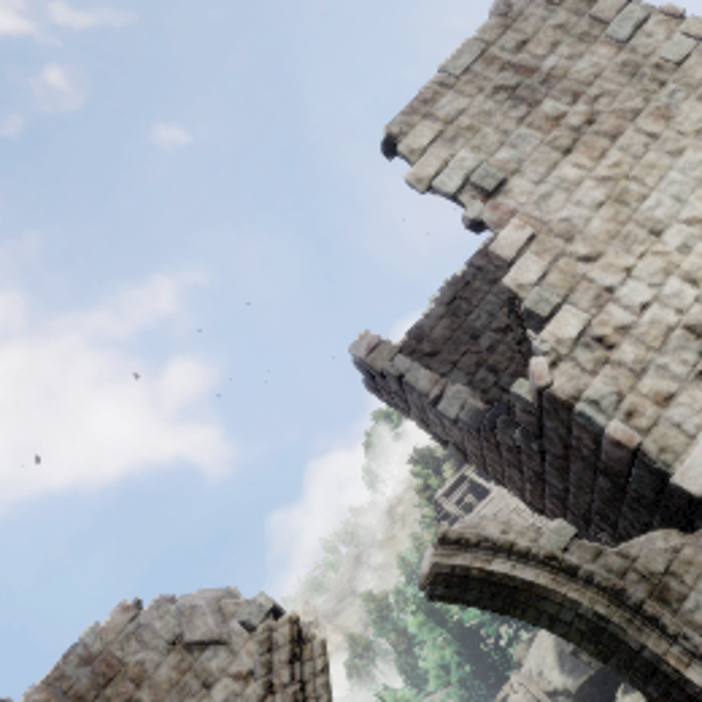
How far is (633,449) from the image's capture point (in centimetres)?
958

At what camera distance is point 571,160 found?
37.2ft

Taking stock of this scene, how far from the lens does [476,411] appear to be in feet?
45.1

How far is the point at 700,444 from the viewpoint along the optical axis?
9464 mm

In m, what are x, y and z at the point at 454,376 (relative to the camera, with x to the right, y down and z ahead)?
(2.02, 0.37, 16.44)

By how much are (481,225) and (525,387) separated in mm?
2235

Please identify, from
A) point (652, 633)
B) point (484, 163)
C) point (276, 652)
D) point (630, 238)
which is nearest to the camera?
point (652, 633)

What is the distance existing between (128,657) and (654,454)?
6.13 m

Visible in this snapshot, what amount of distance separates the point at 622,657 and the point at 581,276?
430 cm

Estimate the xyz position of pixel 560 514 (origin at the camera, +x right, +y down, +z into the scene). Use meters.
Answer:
(3.48, 2.57, 14.46)

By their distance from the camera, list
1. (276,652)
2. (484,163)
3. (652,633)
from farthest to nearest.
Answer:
(484,163), (276,652), (652,633)

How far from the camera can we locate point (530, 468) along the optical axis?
1343 centimetres

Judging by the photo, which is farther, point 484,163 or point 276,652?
point 484,163

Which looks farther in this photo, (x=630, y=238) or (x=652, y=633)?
(x=630, y=238)

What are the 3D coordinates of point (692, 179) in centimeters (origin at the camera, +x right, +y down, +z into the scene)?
(446, -227, 1084)

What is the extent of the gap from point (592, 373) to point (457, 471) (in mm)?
49227

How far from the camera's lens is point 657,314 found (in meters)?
10.2

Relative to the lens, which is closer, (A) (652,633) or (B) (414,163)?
(A) (652,633)

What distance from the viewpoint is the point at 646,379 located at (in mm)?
9909

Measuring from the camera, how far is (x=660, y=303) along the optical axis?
10.2 metres

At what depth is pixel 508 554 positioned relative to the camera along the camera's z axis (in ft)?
30.7

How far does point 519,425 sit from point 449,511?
40178mm

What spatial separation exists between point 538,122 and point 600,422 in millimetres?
4409
